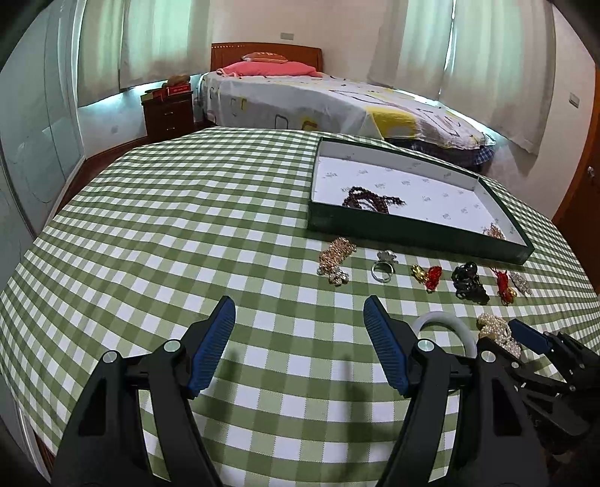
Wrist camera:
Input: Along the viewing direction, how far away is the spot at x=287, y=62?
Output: 1748 millimetres
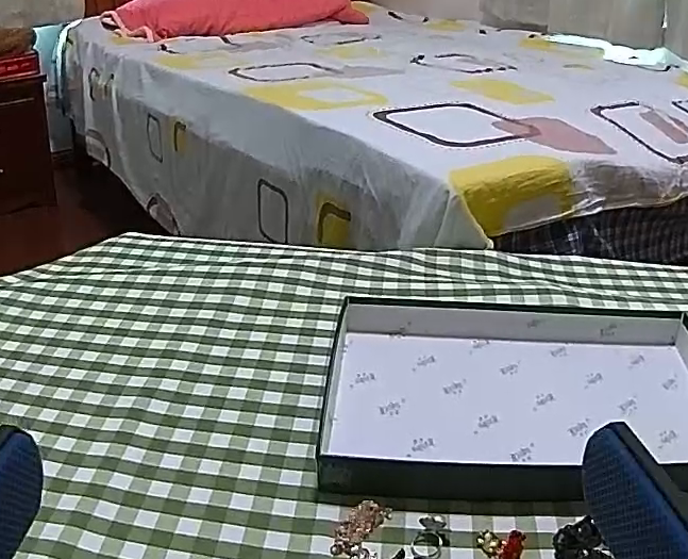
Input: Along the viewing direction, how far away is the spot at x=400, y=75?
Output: 1411 millimetres
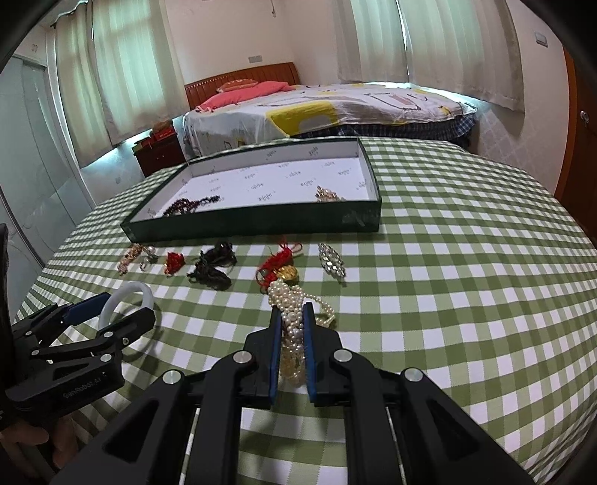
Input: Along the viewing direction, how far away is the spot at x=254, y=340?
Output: 88 millimetres
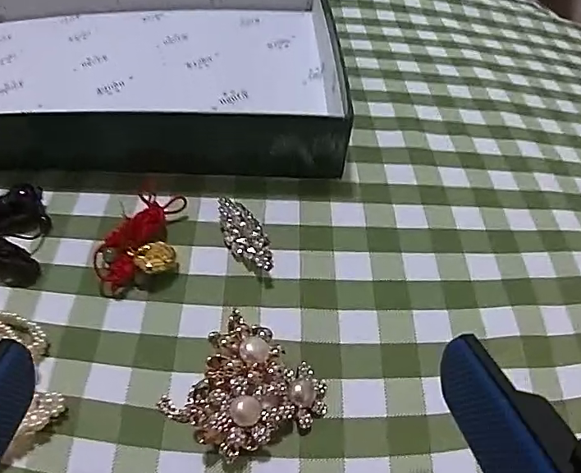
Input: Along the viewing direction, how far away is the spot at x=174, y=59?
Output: 309 millimetres
